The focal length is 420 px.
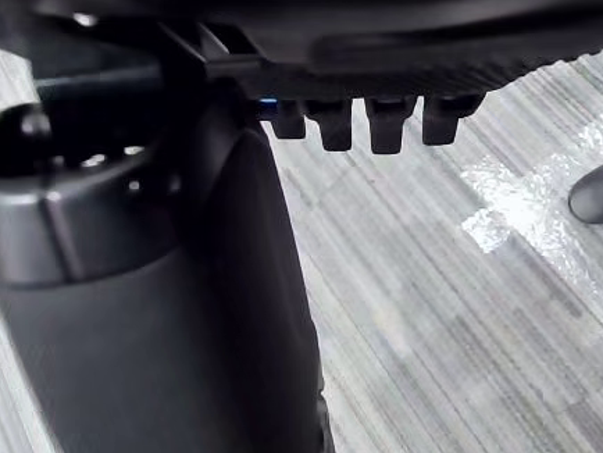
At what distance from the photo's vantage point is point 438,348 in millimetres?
634

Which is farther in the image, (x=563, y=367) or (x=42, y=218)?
(x=563, y=367)

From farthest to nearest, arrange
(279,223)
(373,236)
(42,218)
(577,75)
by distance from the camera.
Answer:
(373,236)
(577,75)
(279,223)
(42,218)

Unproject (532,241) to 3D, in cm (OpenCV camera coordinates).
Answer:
(31.6, 2.1, 55.4)

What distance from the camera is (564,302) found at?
0.539 metres

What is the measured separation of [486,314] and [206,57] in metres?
0.617

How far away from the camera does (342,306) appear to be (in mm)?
720

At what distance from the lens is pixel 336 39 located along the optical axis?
2.13 inches

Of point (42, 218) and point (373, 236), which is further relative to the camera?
point (373, 236)

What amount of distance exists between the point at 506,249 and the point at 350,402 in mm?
373

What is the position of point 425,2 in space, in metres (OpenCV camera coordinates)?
(0.015, -0.026, 0.047)

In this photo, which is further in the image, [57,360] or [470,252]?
[470,252]

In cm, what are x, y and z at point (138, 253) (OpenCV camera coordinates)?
(-1.9, 0.3, 5.0)

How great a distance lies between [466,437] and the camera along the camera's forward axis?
2.060 feet

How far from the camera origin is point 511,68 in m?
0.065

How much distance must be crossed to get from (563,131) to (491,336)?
0.988 ft

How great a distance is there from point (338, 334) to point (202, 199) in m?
0.707

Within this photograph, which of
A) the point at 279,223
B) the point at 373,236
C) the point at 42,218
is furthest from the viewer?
the point at 373,236

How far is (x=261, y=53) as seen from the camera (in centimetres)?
6.1

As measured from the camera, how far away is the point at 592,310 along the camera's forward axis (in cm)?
52.4

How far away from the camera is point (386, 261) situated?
2.193ft

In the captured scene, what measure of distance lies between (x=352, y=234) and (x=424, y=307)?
0.163 m

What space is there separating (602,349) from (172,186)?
641 mm
